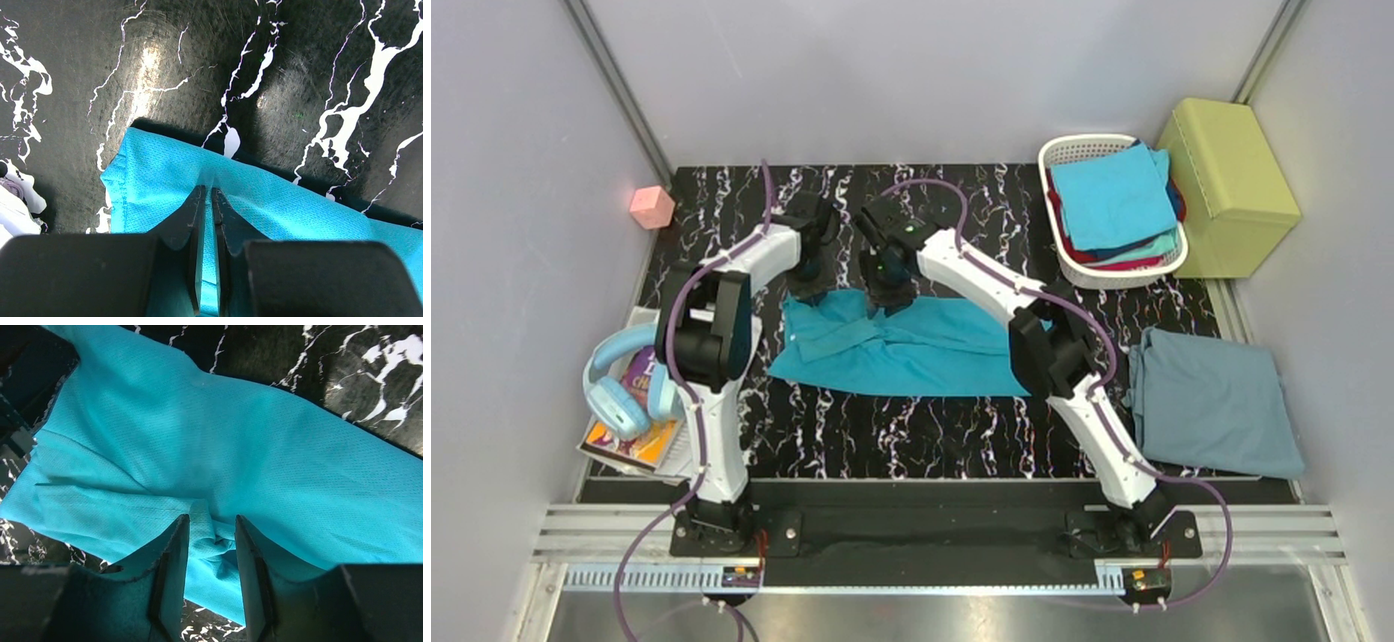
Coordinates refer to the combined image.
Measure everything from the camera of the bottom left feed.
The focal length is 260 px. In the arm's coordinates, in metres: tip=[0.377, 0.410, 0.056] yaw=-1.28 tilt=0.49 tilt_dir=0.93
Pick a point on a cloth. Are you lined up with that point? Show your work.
Cloth: at (212, 546)
Going straight down, the gripper lands at: (223, 498)
Offset right in the image ≈ -0.001 m
Offset up in the image ≈ -0.026 m
Image right, in the arm's axes = (cos(yaw), sin(yaw)) = (cos(-1.28), sin(-1.28)) = (0.287, -0.958)
Image up, in the arm's axes = (-sin(yaw), cos(yaw)) = (0.958, 0.287)
Move = offset right × image right + offset up × image up = -0.001 × (0.287, -0.958) + (-0.026) × (0.958, 0.287) = (-0.025, -0.007) m
Goal = tip + move = (0.377, 0.410) + (-0.025, -0.007) = (0.352, 0.403) m
Length of the move = √((-0.025)² + (-0.007)²) = 0.026 m
Lined up (within 0.02 m)? 0.026 ≥ 0.02, so no
